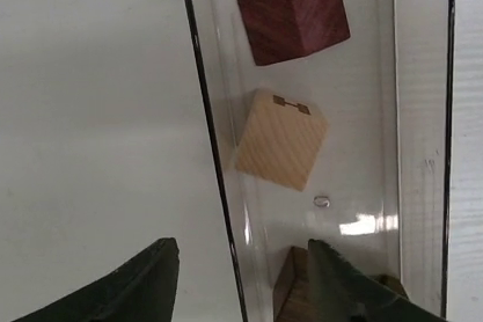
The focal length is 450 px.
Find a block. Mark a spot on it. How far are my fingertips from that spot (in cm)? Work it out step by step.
Where the fingertips would meet: pixel (239, 248), depth: about 14.9 cm
Block: pixel (293, 15), depth: about 17.1 cm
Forward = object depth - fingertip depth = 17.1 - 14.9 = 2.2 cm
Right of the fingertips: about 2.0 cm
Down from the fingertips: about -8.6 cm
Distance = sqrt(forward^2 + right^2 + down^2) = sqrt(2.2^2 + 2.0^2 + (-8.6)^2) = 9.1 cm
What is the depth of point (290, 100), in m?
0.199
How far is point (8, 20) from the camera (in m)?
0.189
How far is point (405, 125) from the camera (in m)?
0.203
